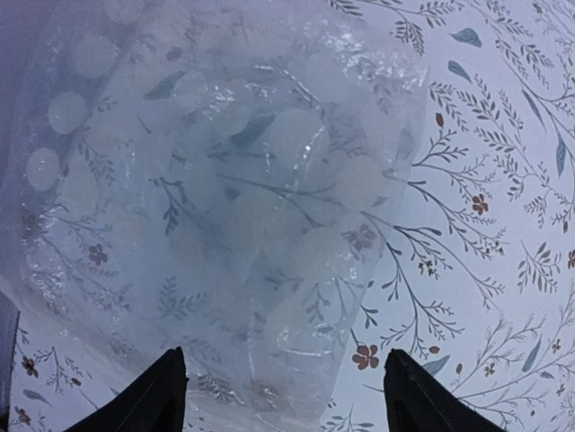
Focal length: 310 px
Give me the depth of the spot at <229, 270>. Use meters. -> 0.17 meters
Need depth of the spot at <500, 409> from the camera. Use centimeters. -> 18 centimeters
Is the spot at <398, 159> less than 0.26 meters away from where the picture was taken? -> yes
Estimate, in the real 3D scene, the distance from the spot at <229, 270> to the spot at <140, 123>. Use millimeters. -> 106 millimeters
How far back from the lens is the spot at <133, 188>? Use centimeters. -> 17 centimeters
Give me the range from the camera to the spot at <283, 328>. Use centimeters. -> 17 centimeters
